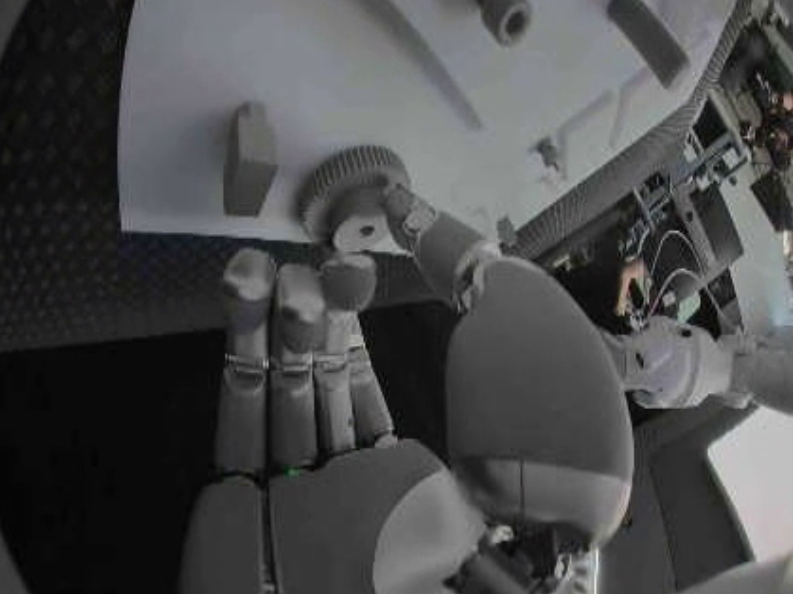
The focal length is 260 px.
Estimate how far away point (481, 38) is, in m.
0.072
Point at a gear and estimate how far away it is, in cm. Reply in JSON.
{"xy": [345, 193], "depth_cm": 11.5}
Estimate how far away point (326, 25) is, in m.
0.061
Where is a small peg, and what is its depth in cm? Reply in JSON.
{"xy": [246, 154], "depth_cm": 5.9}
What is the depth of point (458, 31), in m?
0.067
